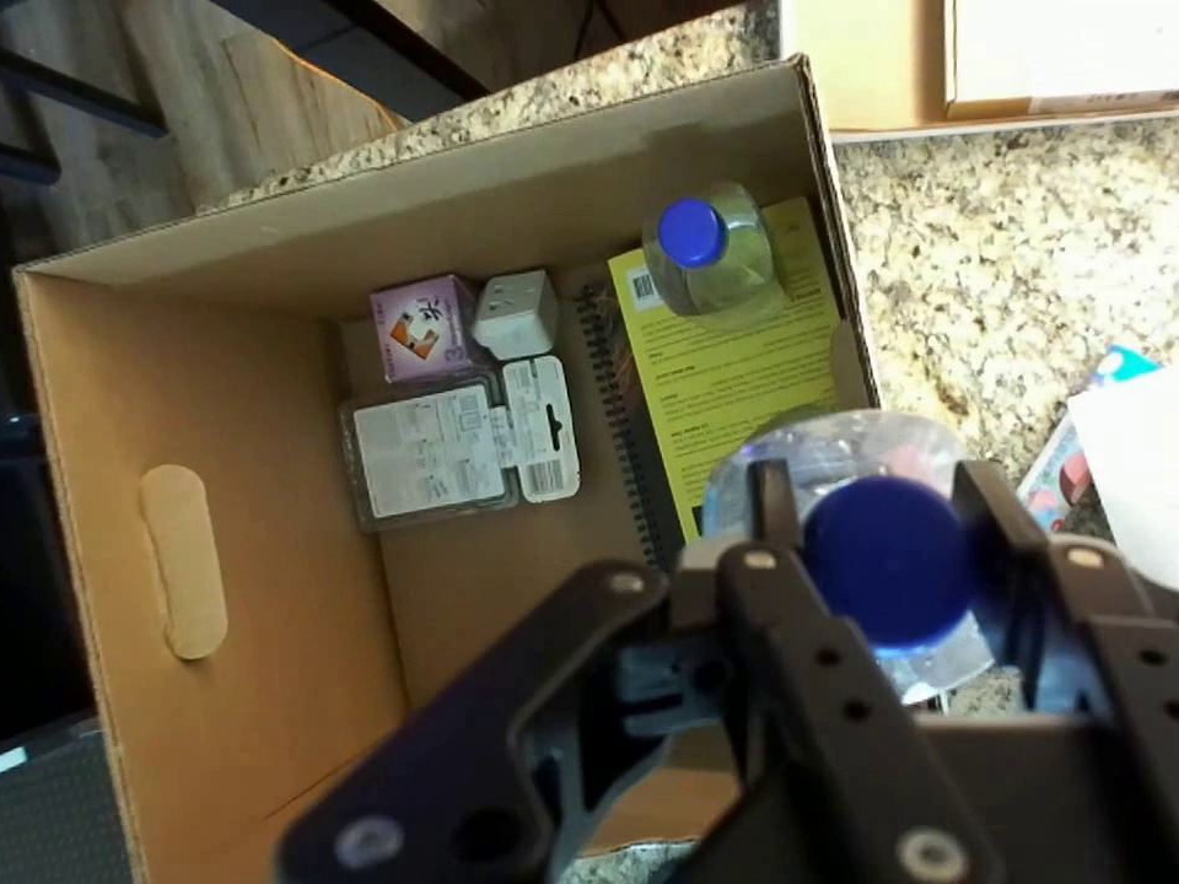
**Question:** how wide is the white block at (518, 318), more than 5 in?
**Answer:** Nope.

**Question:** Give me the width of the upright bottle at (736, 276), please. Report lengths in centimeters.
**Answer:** 6.3

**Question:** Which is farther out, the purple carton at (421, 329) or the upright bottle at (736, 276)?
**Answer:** purple carton

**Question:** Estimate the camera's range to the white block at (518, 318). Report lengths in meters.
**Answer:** 0.593

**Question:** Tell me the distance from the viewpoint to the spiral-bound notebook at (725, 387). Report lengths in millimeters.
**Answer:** 591

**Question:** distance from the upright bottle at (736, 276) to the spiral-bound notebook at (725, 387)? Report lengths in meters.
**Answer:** 0.155

